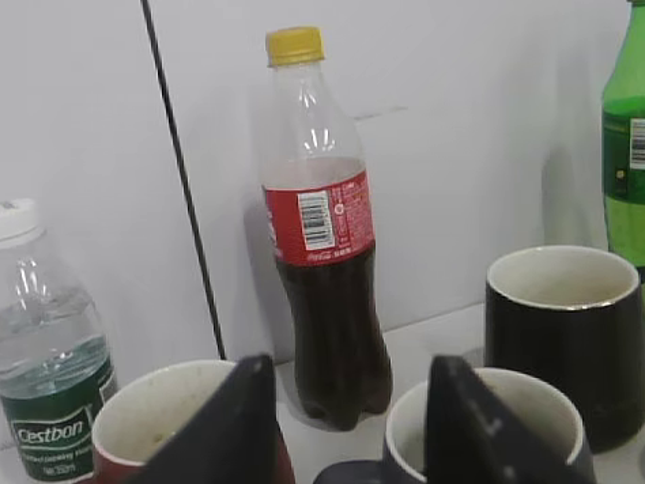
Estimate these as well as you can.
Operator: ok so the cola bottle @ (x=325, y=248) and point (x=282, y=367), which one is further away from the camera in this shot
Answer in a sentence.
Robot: Point (x=282, y=367) is farther.
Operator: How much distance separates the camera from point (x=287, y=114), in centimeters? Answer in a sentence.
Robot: It's about 37.0 cm away.
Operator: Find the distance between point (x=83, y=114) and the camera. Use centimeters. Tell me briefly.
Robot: Roughly 42.0 cm from the viewpoint.
